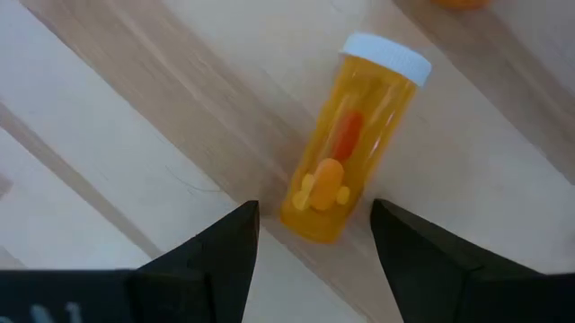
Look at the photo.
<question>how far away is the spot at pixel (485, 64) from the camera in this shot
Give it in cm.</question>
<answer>9.4</answer>
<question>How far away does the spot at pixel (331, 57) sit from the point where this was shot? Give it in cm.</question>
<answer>9.7</answer>
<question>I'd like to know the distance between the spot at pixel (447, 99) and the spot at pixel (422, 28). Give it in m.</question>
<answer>0.025</answer>
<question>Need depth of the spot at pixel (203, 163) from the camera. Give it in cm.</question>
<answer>10.8</answer>
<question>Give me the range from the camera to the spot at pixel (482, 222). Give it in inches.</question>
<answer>4.1</answer>
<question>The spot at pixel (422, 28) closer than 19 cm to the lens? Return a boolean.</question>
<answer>true</answer>
